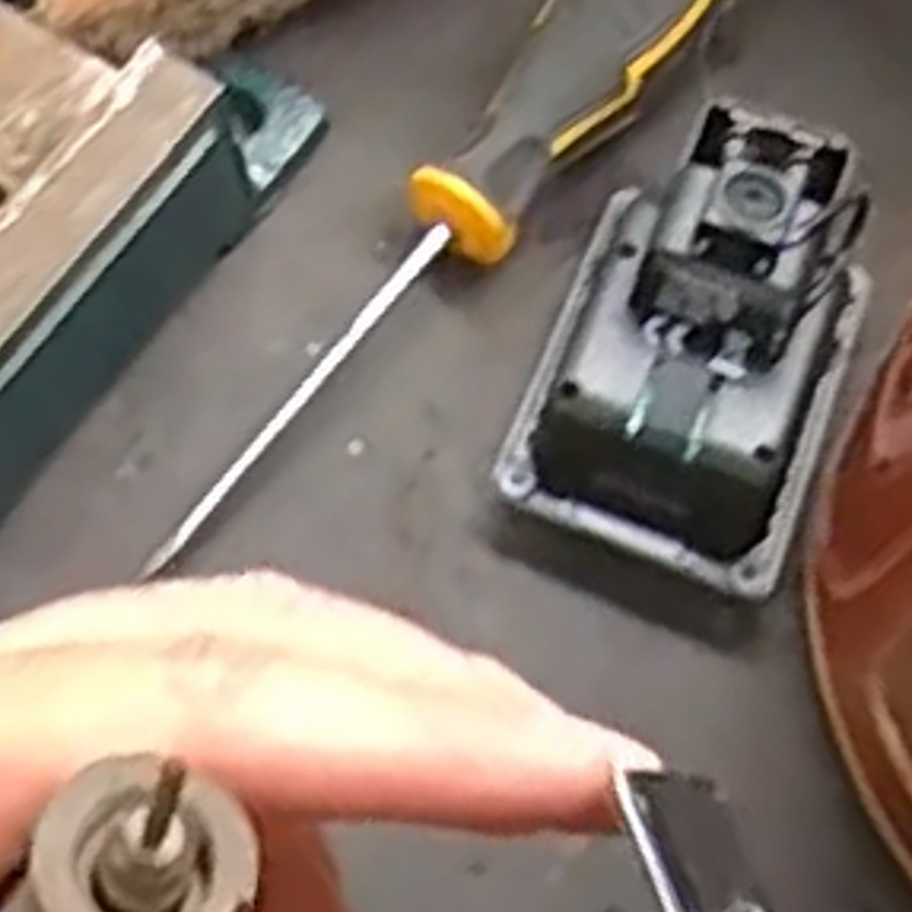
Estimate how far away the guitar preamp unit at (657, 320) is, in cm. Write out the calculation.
Endpoints: (797, 120), (622, 552)
Physical size ≈ 8.9 cm
Apparent size = √((797 − 622)² + (552 − 120)²) = 466 px
Focal length ≈ 1780 px
Distance from the camera = focal length × physical size ÷ apparent size = 1780 × 8.9 ÷ 466 = 34.0 cm
